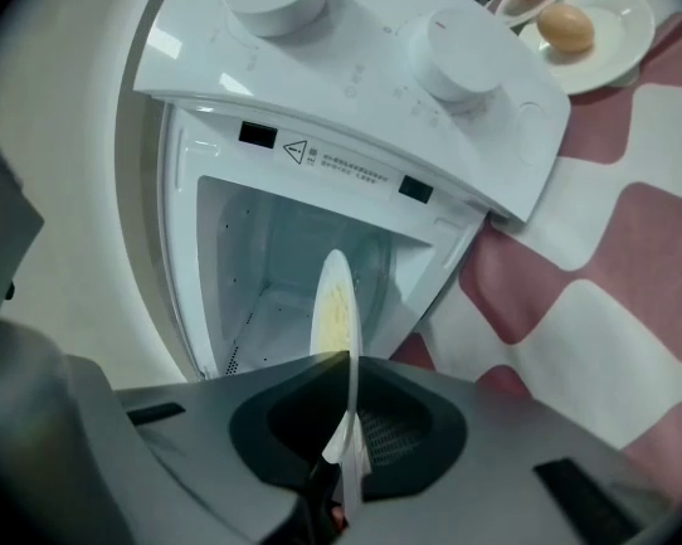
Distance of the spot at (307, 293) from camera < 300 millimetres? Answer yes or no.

no

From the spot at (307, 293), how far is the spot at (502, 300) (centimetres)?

about 41.3 centimetres

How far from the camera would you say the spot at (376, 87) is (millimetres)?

about 53 millimetres

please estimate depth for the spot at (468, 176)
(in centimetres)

about 7.6 centimetres

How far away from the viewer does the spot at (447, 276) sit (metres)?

about 0.153 metres

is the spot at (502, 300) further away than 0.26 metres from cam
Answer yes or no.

no

